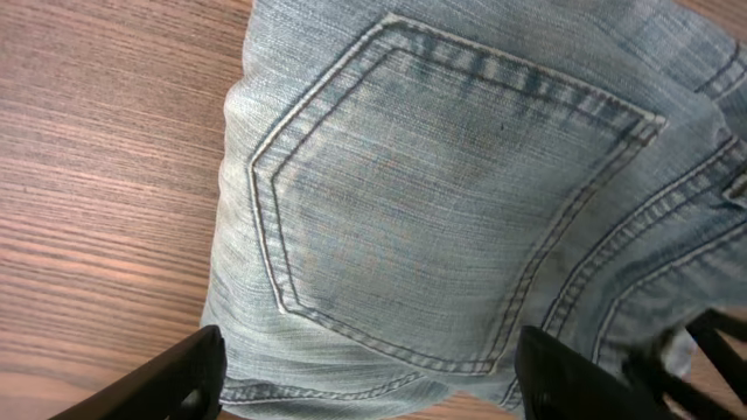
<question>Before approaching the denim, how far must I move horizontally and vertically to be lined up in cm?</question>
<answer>right by 4.5, then up by 2.0</answer>
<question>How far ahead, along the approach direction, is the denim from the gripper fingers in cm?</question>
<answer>7.6</answer>
